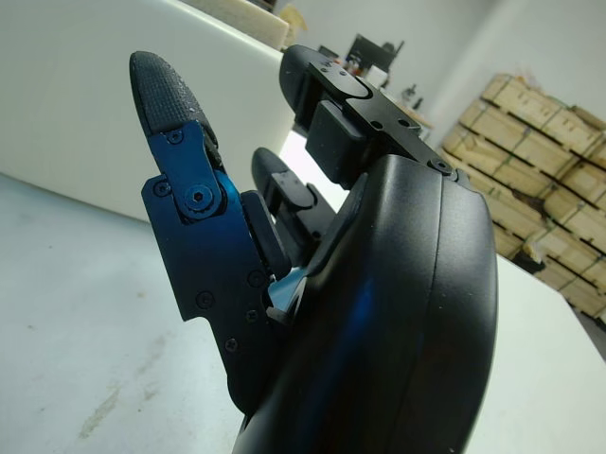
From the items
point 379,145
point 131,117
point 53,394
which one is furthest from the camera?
point 131,117

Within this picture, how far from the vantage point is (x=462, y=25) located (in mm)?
2590

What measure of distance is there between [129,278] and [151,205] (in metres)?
0.18

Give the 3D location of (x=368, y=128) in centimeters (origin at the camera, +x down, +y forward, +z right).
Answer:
(-2.9, 8.8, 2.3)

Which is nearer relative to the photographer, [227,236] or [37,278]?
[227,236]

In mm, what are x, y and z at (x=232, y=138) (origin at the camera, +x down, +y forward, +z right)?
(-64, 216, -47)

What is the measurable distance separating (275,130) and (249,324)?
0.17 m

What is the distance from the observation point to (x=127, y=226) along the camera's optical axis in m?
0.25

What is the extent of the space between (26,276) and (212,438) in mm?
161

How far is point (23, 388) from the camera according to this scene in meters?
0.15

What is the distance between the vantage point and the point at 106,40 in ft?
0.58

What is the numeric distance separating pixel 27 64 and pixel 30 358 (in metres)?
0.18

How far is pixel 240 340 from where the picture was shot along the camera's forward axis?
6.9cm

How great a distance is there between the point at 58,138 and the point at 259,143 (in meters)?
0.15

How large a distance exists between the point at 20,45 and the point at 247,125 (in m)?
0.15

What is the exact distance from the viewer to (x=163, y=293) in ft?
0.73

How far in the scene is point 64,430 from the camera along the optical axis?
0.464ft

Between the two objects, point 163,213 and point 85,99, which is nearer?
point 163,213

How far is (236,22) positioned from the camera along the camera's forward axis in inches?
7.42

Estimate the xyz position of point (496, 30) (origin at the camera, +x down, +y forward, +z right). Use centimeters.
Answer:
(-169.6, 246.0, 177.0)

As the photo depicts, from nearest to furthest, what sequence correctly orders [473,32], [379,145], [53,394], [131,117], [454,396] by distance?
1. [454,396]
2. [379,145]
3. [53,394]
4. [131,117]
5. [473,32]

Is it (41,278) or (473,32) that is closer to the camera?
(41,278)

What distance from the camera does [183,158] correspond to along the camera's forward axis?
2.80 inches
